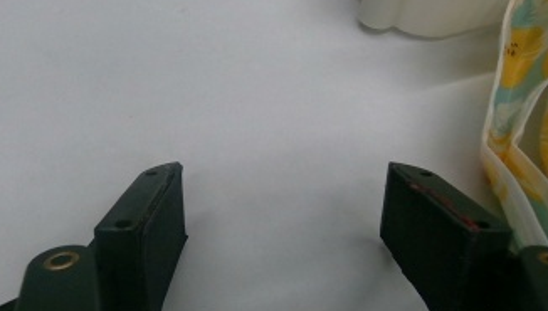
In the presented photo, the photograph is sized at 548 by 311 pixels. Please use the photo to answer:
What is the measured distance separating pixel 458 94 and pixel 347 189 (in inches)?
2.59

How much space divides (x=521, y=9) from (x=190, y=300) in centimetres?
15.0

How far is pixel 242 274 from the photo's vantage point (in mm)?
101

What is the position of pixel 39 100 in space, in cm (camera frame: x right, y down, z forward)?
(-8.6, -2.0, 12.8)

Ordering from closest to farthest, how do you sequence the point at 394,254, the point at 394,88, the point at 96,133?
1. the point at 394,254
2. the point at 96,133
3. the point at 394,88

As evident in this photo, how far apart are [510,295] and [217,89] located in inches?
4.26

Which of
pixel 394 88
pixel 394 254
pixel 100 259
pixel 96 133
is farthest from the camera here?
pixel 394 88

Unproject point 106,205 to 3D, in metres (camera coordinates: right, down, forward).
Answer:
(-0.051, 0.015, 0.108)

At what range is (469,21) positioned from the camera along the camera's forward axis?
0.159 metres

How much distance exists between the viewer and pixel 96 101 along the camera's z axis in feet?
0.425

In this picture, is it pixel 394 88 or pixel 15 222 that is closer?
pixel 15 222

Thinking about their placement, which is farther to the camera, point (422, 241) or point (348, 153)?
point (348, 153)

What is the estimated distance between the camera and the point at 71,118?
0.124 metres

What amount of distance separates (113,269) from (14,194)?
2.74 inches

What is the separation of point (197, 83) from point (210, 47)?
0.80 inches

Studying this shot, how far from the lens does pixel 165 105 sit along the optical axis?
0.132 m

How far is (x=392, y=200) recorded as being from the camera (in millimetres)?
91

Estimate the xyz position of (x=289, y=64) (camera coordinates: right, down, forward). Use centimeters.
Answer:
(0.6, -3.6, 14.9)

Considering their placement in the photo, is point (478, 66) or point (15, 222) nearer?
point (15, 222)

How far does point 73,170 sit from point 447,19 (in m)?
0.153

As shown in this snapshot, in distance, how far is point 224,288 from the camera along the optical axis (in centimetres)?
9.8

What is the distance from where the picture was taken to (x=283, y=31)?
0.160 meters

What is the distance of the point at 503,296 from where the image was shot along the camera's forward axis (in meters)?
0.064
